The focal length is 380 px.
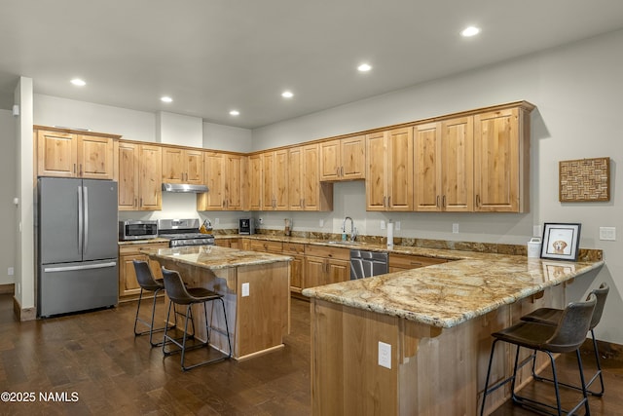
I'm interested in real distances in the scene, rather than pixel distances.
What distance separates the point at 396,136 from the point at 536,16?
6.52ft

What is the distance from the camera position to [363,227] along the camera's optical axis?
5.69 meters

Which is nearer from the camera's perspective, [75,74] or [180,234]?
[75,74]

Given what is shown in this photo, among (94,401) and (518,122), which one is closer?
(94,401)

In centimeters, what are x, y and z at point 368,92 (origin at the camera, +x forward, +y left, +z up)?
(535, -81, 164)

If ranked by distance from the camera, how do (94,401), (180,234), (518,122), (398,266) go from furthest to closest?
(180,234) → (398,266) → (518,122) → (94,401)

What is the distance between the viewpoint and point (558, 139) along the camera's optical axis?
3.82 meters

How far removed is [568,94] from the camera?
376 cm

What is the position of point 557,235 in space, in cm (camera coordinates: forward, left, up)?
(366, -239, -26)

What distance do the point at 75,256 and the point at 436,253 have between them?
4.59 m

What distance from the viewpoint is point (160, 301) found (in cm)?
561

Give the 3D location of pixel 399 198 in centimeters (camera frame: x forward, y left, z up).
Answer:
(485, -113, 13)

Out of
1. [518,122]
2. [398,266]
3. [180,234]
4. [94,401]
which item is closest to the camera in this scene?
[94,401]

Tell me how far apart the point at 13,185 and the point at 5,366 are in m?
4.10

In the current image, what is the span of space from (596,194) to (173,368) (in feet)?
13.7

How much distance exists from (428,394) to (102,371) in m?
2.71

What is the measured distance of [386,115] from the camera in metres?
5.41

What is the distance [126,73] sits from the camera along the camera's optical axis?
460 centimetres

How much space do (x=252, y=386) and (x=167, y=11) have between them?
124 inches

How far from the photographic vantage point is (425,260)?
4227 mm

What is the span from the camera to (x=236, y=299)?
347cm

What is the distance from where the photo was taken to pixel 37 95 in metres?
5.41

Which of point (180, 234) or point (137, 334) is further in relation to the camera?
point (180, 234)
